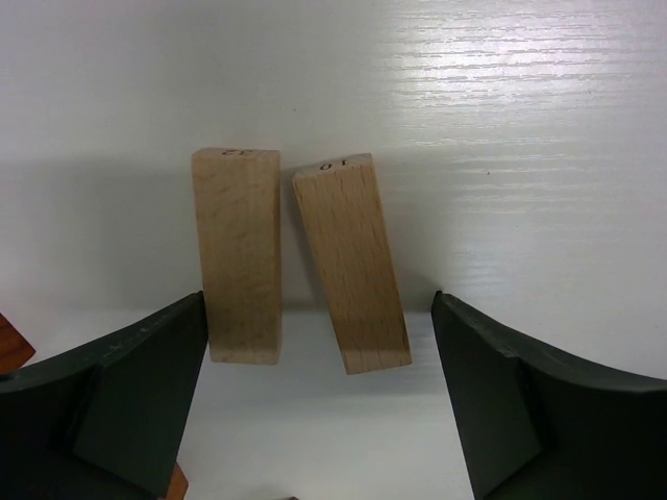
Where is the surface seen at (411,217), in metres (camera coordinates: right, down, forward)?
(0.025, -0.011, 0.139)

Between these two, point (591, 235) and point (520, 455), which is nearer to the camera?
point (520, 455)

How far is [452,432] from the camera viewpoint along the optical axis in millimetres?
178

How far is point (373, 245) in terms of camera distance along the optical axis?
0.13 metres

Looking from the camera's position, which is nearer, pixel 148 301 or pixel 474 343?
pixel 474 343

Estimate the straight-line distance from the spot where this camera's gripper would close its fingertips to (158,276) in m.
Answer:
0.06

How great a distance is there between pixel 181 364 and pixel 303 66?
0.315 feet

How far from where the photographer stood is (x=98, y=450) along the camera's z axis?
3.13 inches

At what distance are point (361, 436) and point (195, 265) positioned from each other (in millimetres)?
104

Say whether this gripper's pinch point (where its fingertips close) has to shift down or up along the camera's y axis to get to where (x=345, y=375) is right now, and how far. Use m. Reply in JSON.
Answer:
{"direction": "down", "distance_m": 0.032}

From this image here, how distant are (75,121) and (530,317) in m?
0.17

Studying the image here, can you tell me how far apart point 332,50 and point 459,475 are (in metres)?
0.19

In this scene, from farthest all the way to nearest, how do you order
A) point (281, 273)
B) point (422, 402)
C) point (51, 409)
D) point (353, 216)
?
point (422, 402) > point (281, 273) > point (353, 216) > point (51, 409)

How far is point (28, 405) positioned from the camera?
6.2 centimetres

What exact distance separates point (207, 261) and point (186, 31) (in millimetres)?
69

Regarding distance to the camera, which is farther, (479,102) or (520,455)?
(479,102)

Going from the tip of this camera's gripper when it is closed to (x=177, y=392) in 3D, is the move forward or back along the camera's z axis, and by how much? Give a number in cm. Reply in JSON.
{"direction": "back", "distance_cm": 3.1}

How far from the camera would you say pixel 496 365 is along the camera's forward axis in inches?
3.59

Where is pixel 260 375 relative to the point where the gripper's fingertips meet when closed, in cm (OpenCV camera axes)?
(-2.5, 3.3, 1.8)

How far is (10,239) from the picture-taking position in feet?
0.48

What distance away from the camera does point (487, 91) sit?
12.2 centimetres

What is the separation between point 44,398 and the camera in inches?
2.56

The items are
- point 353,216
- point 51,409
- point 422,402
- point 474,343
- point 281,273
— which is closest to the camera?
point 51,409

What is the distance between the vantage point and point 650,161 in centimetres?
13.0

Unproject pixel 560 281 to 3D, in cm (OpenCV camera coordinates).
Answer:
(8.1, 1.1, 14.7)

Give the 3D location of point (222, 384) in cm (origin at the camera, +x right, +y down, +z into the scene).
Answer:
(-4.8, 5.6, 17.0)

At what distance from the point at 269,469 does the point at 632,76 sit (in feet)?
0.68
